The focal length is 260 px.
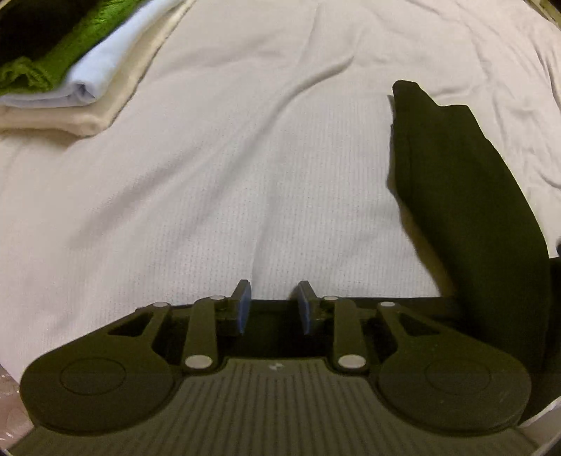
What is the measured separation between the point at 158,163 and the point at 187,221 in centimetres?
6.0

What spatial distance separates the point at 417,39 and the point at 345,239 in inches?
13.06

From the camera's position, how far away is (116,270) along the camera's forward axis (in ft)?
0.54

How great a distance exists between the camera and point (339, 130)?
213mm

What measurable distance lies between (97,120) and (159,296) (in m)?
0.16

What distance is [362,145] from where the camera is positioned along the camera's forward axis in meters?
0.21

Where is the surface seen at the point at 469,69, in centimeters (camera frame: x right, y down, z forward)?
(29.6, -25.1, 26.3)

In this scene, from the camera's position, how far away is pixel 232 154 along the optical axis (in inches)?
7.85

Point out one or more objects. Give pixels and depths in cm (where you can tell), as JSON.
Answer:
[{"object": "dark garment", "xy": [466, 196]}, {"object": "white bed sheet", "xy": [245, 158], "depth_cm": 20.0}]

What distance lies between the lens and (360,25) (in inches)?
9.90

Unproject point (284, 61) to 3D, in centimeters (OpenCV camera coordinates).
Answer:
(0.6, -17.6, 22.9)

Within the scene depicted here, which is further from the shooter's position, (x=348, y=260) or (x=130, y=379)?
(x=348, y=260)

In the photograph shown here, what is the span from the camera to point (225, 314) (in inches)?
3.94

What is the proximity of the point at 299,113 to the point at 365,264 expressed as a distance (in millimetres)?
142

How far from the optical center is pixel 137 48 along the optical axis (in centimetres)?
19.2

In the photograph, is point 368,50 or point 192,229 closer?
point 192,229

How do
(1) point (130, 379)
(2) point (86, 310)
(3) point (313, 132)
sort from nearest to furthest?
(1) point (130, 379) → (2) point (86, 310) → (3) point (313, 132)

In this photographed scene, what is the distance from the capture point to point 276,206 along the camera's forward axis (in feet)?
0.62
